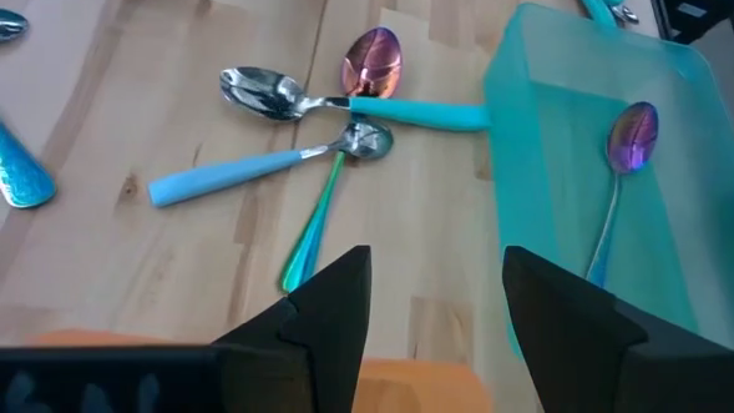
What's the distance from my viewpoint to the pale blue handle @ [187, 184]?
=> 0.229 m
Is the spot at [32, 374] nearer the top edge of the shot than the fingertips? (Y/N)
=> N
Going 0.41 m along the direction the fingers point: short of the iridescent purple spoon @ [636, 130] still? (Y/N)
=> N
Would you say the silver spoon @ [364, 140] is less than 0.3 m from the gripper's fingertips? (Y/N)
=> Y
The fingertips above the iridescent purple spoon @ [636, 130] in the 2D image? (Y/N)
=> N
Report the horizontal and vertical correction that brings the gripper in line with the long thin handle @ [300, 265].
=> left by 0.070 m and down by 0.066 m
